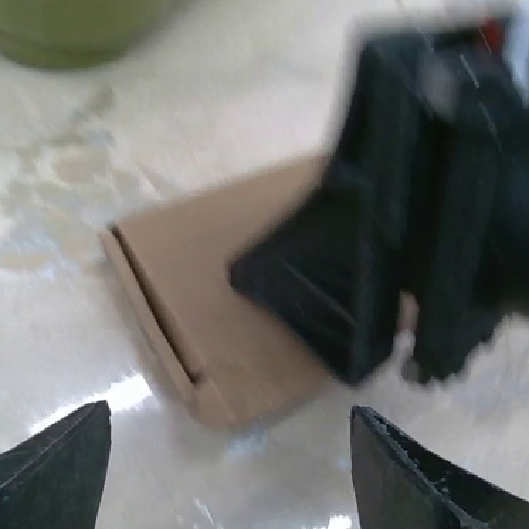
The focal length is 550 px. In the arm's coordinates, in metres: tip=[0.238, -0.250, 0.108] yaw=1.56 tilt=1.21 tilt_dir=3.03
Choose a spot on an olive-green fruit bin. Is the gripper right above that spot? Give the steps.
Olive-green fruit bin: pixel (53, 24)
Where the gripper would land: (175, 460)
Offset right in the image ≈ -0.070 m
Offset up in the image ≈ 0.184 m
Image right, in the arm's axes = (cos(yaw), sin(yaw)) = (cos(1.56), sin(1.56)) = (0.011, 1.000)
Image up, in the arm's axes = (-sin(yaw), cos(yaw)) = (-1.000, 0.011)
Move = offset right × image right + offset up × image up = -0.070 × (0.011, 1.000) + 0.184 × (-1.000, 0.011) = (-0.185, -0.068) m
New position = tip + move = (0.238, -0.250) + (-0.185, -0.068) = (0.053, -0.318) m
Length of the move = √((-0.185)² + (-0.068)²) = 0.197 m
Lined up (within 0.02 m)? 0.197 ≥ 0.02, so no
